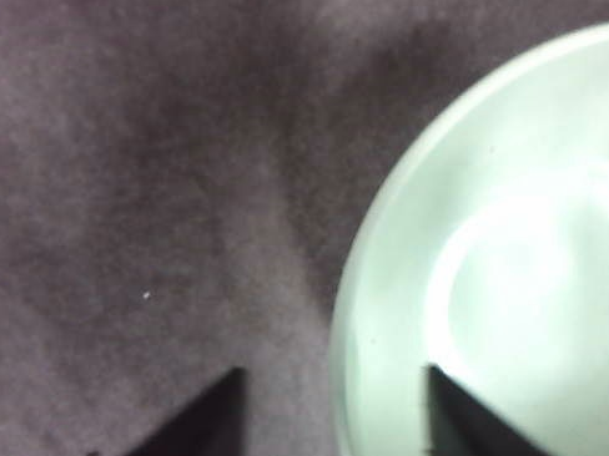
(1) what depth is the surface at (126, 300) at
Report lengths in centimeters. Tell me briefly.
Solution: The camera is separated from the surface at (126, 300) by 16.1cm.
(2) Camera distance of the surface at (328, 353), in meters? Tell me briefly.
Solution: The camera sees the surface at (328, 353) at a depth of 0.165m.
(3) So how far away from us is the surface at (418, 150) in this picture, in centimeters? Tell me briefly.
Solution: In this image, the depth of the surface at (418, 150) is roughly 10.5cm.
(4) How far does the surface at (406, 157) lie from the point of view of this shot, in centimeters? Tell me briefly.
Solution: In camera coordinates, the surface at (406, 157) has a depth of 10.5cm.
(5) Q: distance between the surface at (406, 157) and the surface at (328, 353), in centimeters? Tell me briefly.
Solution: Measured point to point, the surface at (406, 157) and the surface at (328, 353) are 7.9cm apart.
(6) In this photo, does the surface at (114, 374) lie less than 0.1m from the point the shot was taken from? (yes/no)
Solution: no
